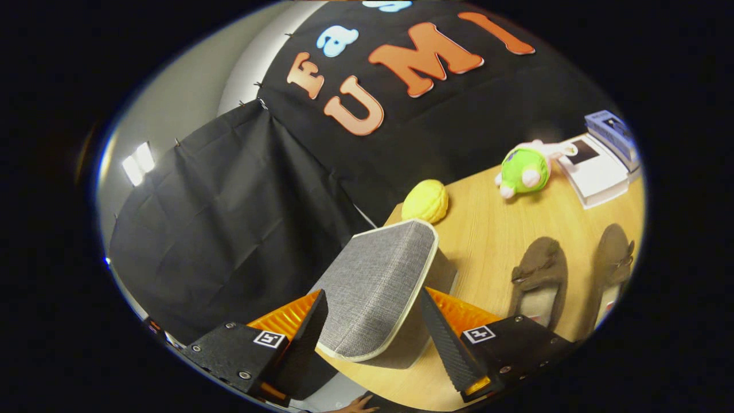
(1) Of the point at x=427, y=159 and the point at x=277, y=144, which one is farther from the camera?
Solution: point at x=277, y=144
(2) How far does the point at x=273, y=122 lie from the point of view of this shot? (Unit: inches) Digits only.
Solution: 40.7
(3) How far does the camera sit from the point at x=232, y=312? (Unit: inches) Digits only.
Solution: 26.0
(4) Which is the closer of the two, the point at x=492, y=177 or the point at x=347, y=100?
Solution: point at x=492, y=177
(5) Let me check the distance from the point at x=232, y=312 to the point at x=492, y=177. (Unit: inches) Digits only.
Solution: 55.0
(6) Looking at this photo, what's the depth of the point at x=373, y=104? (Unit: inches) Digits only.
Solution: 27.7
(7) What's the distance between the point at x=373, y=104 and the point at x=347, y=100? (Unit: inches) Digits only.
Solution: 5.7
